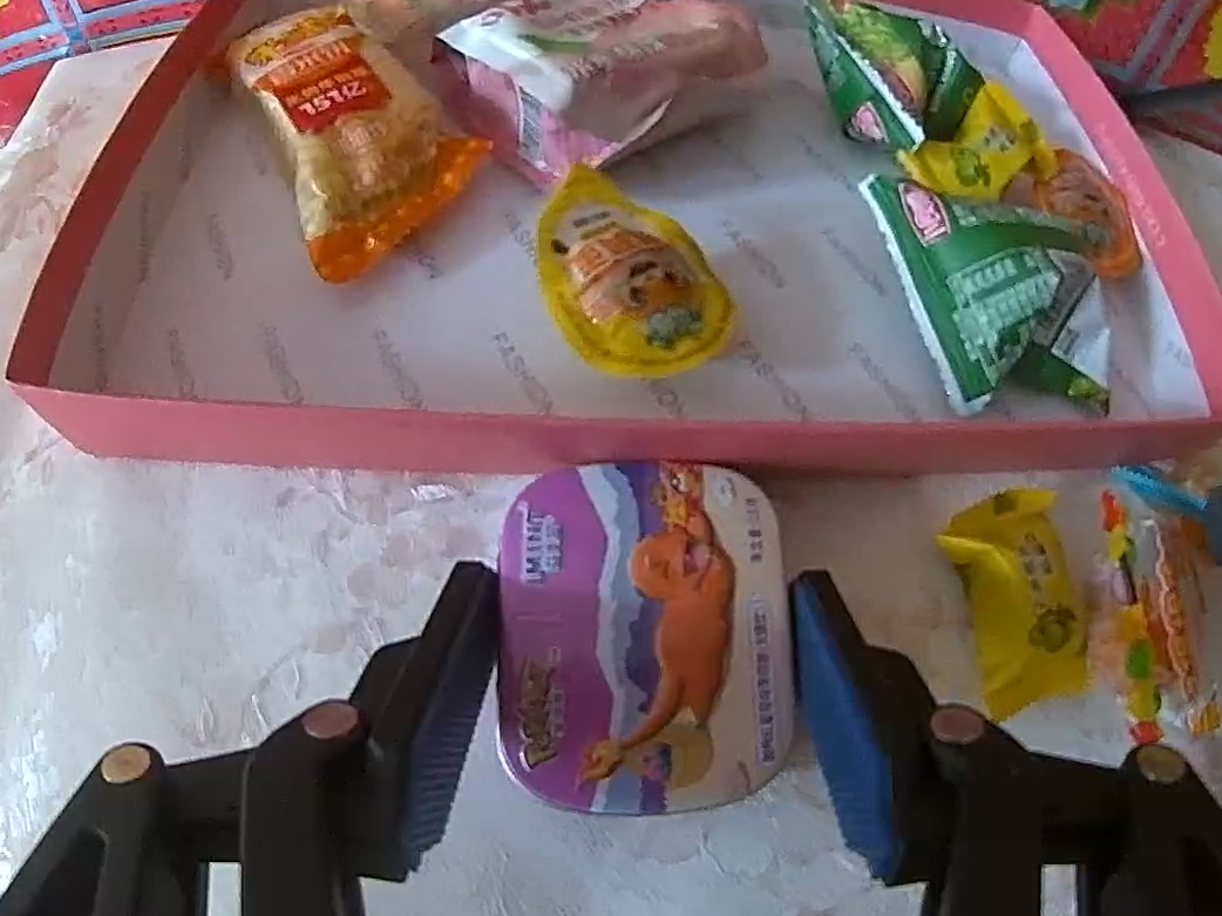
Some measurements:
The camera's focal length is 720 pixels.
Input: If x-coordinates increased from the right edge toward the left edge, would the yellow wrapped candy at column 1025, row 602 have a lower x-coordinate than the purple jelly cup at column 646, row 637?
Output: yes
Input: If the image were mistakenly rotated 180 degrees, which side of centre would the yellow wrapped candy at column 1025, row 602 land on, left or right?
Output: left
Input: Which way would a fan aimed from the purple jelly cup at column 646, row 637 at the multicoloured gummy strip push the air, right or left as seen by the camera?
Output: right
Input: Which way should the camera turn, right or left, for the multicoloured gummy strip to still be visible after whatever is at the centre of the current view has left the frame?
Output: right
